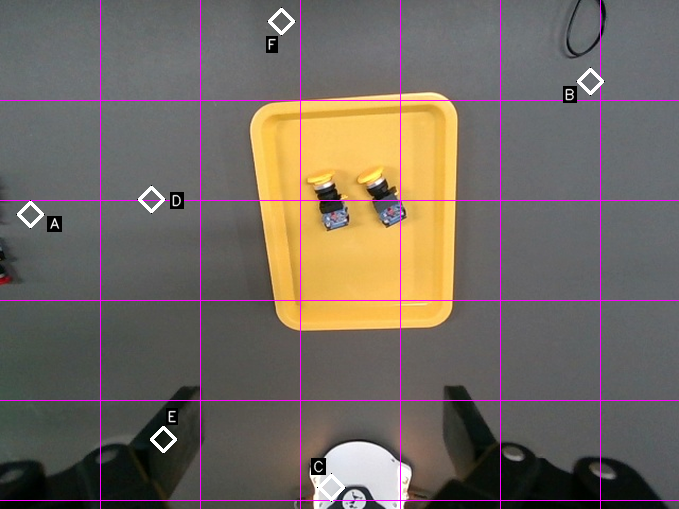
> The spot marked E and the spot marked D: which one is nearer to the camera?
The spot marked E.
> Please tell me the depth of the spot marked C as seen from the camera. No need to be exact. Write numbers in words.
Sixty-nine centimetres.
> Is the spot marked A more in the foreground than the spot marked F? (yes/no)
No.
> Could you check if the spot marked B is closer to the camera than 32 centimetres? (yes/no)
No.
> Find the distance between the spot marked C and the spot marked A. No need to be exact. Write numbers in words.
Sixty-five centimetres.
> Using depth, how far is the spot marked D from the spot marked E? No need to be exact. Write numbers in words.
Fifty-six centimetres.
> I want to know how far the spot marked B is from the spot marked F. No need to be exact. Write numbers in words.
Forty centimetres.
